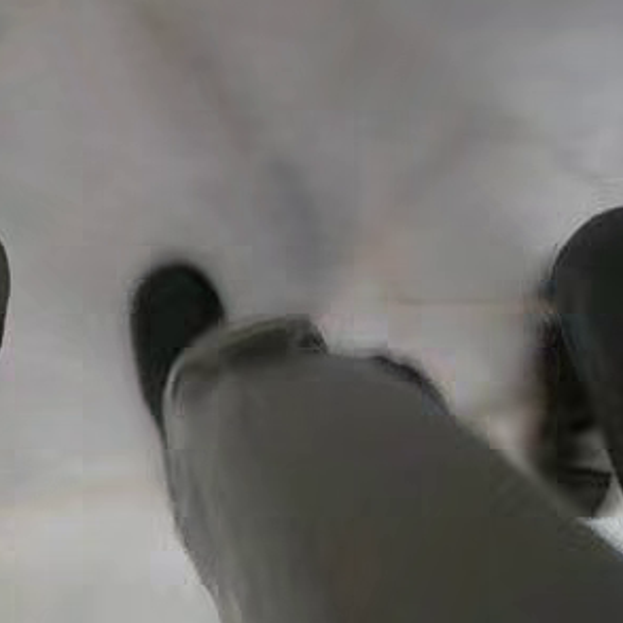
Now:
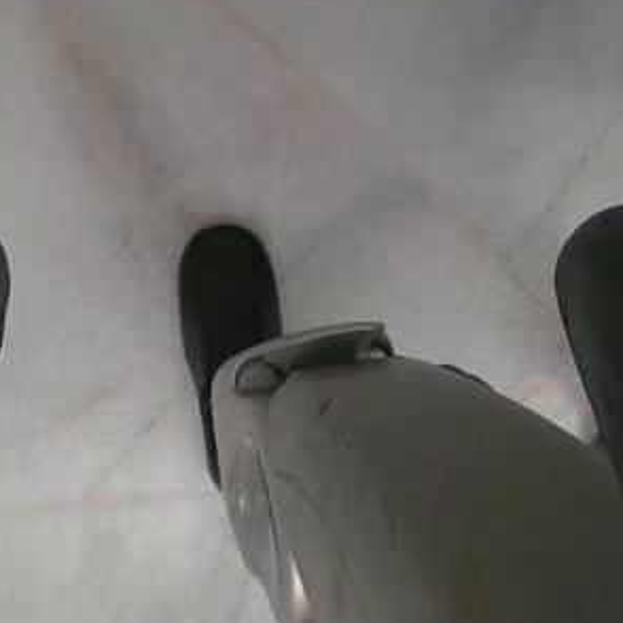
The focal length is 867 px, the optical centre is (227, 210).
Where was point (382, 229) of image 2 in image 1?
[474, 163]
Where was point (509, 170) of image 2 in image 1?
[594, 91]
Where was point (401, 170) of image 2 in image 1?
[487, 102]
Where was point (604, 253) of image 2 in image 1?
on the gripper
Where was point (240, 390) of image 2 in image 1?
moved
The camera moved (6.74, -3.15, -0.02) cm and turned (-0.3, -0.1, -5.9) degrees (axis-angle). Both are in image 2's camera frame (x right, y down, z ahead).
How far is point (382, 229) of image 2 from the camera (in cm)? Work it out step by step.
Match in image 1: (474, 163)
Lens distortion: small
Corrected for the turn = (474, 163) rotated by (0.3, 0.1, 5.9) degrees = (479, 184)
Disparity in x = 479 - 382 = 97 px
Pixels from centre = 479 - 227 = 252 px
Depth = (focal length * move right - pixels from centre * move ahead) / disparity = (867 * 6.74 - 252 * (-0.02)) / 97 = (5843.58 - (-5.04)) / 97 = 5848.62 / 97 = 60.3 cm
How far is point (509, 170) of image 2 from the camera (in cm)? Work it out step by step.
Match in image 1: (594, 91)
Lens distortion: small
Corrected for the turn = (594, 91) rotated by (0.3, 0.1, 5.9) degrees = (607, 125)
Disparity in x = 607 - 509 = 98 px
Pixels from centre = 607 - 227 = 380 px
Depth = (focal length * move right - pixels from centre * move ahead) / disparity = (867 * 6.74 - 380 * (-0.02)) / 98 = (5843.58 - (-7.6)) / 98 = 5851.18 / 98 = 59.7 cm
